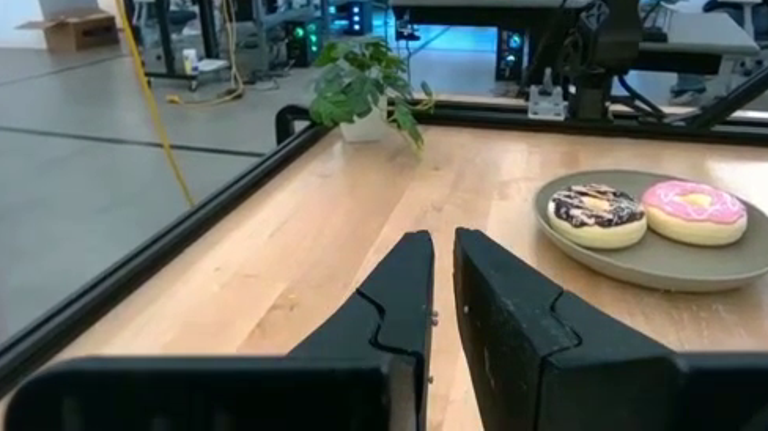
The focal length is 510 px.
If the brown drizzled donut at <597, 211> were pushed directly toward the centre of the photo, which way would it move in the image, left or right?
left
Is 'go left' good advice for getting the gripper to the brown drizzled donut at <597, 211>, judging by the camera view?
no
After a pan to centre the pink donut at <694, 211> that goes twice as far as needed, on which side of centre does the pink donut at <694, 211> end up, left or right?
left
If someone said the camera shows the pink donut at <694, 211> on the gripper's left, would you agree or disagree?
disagree
